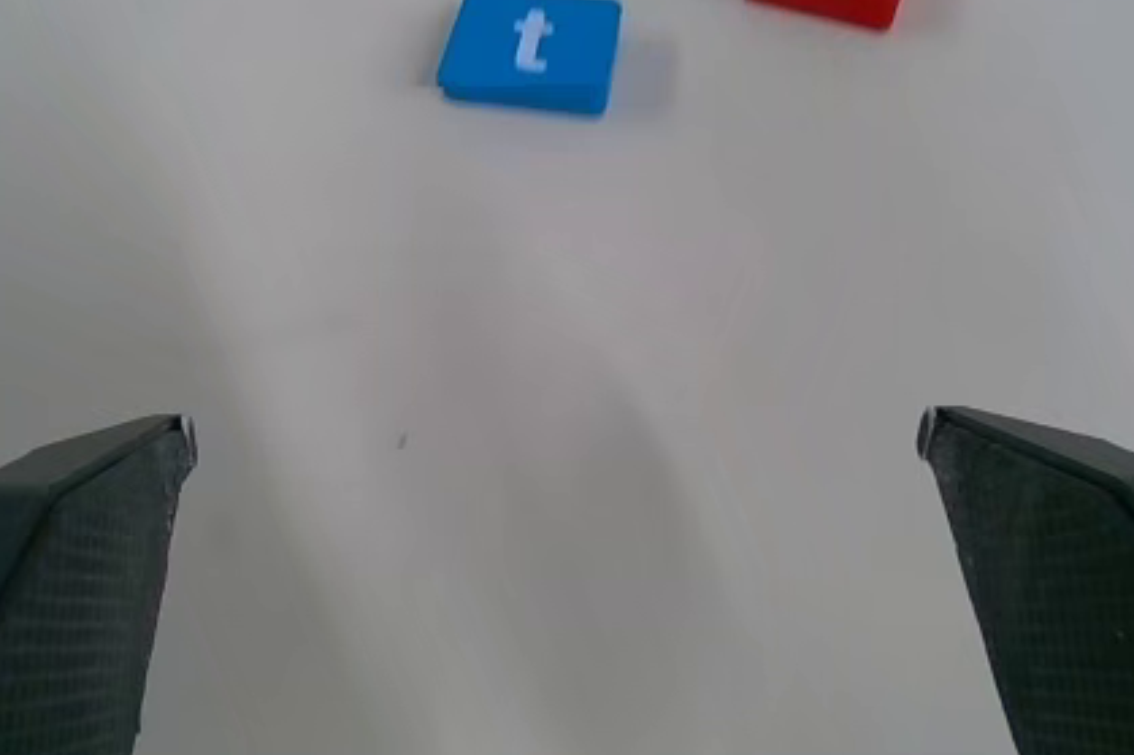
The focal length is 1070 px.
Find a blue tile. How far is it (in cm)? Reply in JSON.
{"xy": [529, 50], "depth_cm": 20.7}
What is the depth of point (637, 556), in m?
0.159
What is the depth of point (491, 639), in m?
0.154
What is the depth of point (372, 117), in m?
0.222
